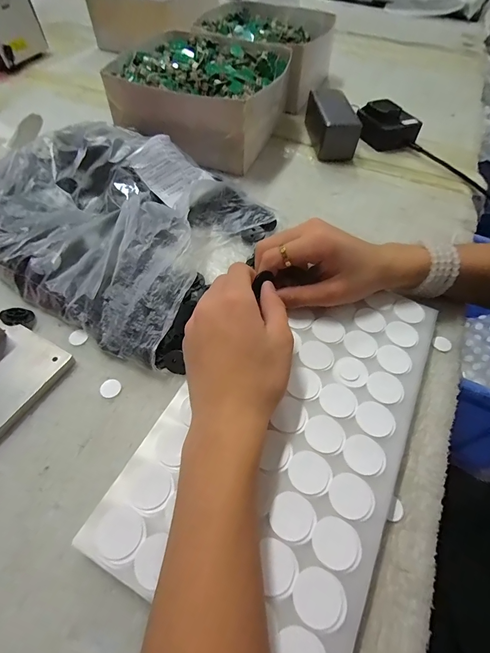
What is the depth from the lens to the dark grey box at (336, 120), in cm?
50.3
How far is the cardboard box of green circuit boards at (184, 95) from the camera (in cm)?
49.5
